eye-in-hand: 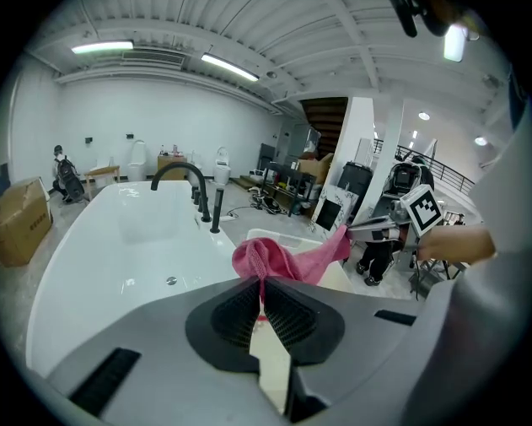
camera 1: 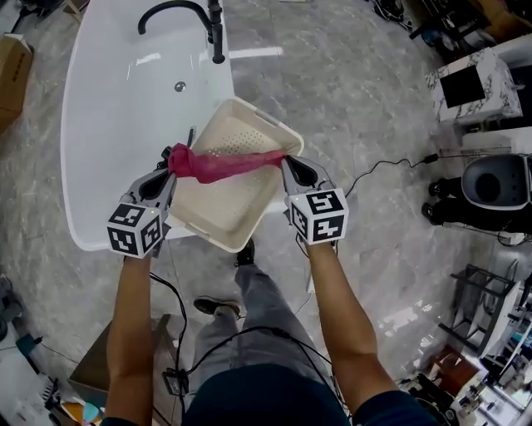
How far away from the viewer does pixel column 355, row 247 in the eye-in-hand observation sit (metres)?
~2.04 m
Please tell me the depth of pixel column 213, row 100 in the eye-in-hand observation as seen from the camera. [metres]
~2.75 m
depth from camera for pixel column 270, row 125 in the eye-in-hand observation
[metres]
~4.25 m
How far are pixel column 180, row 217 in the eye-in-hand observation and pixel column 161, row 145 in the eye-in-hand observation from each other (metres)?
~3.04 m
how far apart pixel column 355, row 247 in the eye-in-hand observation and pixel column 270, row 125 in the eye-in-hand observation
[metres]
~4.73 m
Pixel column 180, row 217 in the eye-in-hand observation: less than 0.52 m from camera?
No
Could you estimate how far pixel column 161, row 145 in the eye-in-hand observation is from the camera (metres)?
~2.51 m
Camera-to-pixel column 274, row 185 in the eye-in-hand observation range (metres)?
~3.13 m
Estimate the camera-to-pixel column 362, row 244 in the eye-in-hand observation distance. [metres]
~2.11 m
